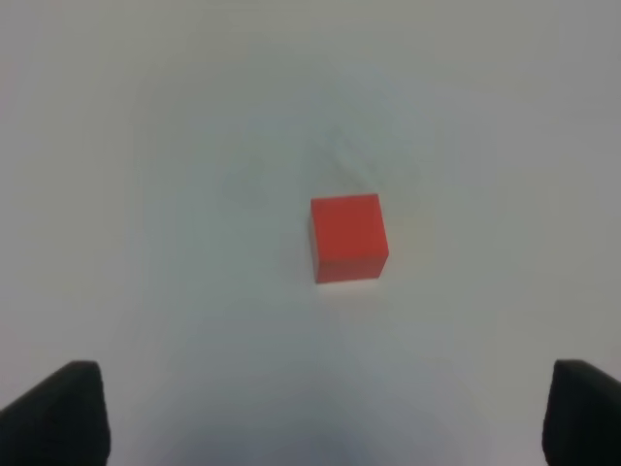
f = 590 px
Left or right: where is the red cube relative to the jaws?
right
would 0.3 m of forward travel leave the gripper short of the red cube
no
